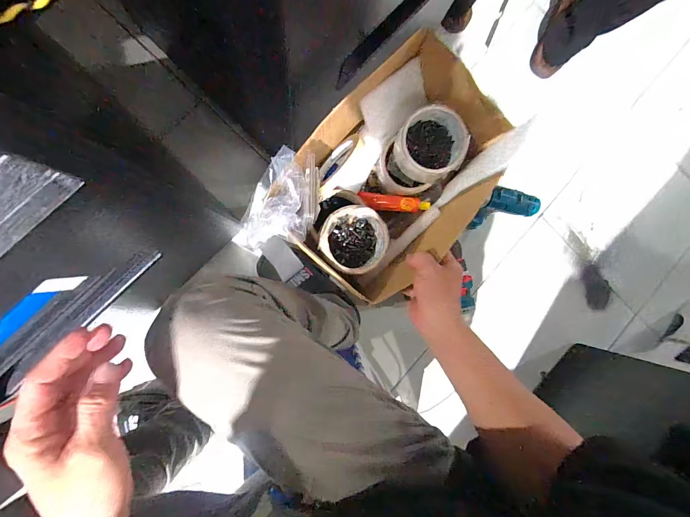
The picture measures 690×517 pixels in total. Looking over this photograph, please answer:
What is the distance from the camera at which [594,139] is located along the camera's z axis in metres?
0.916

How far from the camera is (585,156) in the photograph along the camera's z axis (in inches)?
33.91

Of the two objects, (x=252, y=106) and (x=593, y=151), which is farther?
(x=593, y=151)

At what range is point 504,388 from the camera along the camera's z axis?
35.9 centimetres

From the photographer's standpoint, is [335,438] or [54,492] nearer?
[54,492]

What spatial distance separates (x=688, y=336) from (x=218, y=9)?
4.713 feet

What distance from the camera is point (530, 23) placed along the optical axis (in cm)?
89.3

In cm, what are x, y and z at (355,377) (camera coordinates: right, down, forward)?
(1.3, 14.3, 39.3)

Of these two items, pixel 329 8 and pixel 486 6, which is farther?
pixel 486 6

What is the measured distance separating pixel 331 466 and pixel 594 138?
1067 mm

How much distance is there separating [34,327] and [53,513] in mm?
221

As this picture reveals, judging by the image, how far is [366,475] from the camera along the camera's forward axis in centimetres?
35.4

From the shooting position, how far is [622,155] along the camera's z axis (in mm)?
875

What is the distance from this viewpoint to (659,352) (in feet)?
3.019

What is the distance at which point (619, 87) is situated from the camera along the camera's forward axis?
905 mm

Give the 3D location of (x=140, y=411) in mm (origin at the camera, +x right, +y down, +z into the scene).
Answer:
(-417, 314, 671)

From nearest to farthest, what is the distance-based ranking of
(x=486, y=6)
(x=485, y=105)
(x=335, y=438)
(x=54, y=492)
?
(x=54, y=492) < (x=335, y=438) < (x=485, y=105) < (x=486, y=6)

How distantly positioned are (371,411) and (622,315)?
3.044 ft

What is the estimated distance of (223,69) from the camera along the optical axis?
0.716 m

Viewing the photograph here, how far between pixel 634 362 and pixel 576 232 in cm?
34.8

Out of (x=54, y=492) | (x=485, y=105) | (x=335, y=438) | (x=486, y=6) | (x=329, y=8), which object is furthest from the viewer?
(x=486, y=6)

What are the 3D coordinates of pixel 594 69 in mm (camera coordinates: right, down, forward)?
(688, -521, 903)

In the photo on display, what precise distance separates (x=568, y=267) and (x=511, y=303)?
0.602 feet
